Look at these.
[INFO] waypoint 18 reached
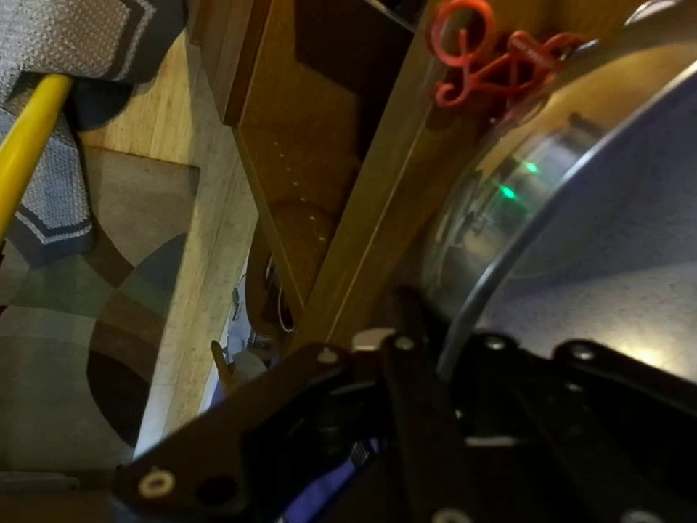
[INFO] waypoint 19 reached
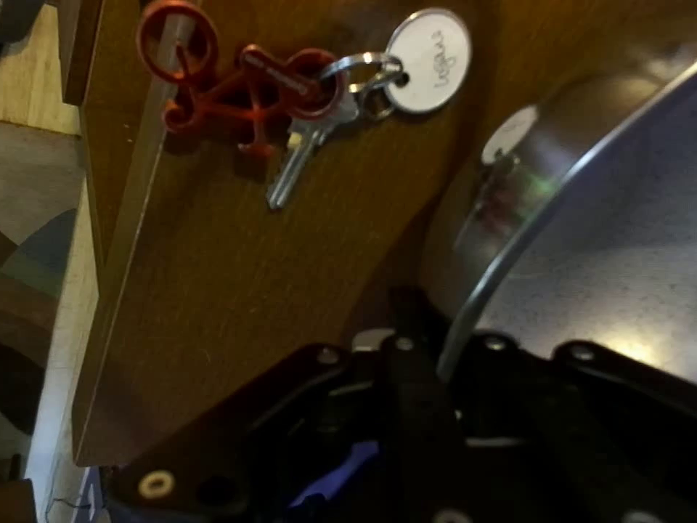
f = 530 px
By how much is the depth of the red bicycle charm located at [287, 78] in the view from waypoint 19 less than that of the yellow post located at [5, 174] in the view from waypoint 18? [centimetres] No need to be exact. 67 cm.
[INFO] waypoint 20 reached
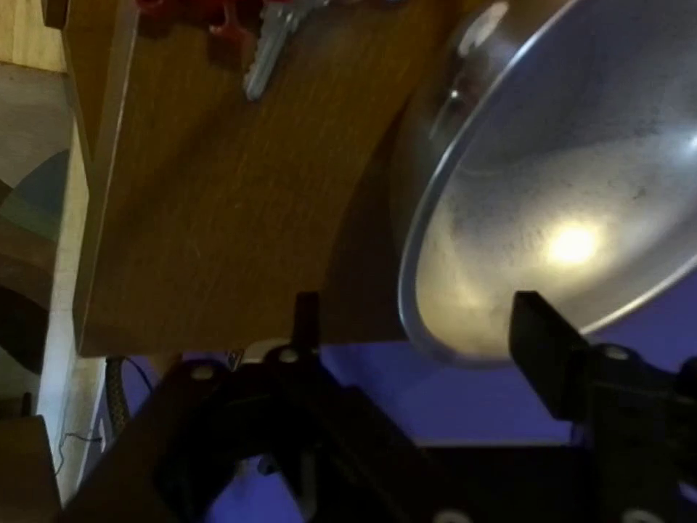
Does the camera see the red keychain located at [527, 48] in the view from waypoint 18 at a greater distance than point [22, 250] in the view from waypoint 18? No.
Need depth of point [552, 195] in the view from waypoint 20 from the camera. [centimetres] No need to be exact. Around 25 cm.
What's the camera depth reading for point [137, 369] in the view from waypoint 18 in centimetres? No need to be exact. Around 210 cm.
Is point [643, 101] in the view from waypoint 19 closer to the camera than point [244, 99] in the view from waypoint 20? Yes.
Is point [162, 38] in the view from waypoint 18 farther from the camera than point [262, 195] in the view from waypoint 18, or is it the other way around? Point [162, 38] in the view from waypoint 18.
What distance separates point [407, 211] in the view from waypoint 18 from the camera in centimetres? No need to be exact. Around 21 cm.
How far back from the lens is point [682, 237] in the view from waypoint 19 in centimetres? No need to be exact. Around 19 cm.
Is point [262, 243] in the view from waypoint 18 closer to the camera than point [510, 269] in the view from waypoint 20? No.
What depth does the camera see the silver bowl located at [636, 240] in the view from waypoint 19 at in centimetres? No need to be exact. Around 19 cm.
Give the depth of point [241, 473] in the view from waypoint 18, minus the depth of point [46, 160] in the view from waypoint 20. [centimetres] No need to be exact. -157 cm.
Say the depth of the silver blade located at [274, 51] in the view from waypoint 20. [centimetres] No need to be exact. Around 18 cm.
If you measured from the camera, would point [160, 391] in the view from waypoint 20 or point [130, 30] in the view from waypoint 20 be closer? Point [160, 391] in the view from waypoint 20.
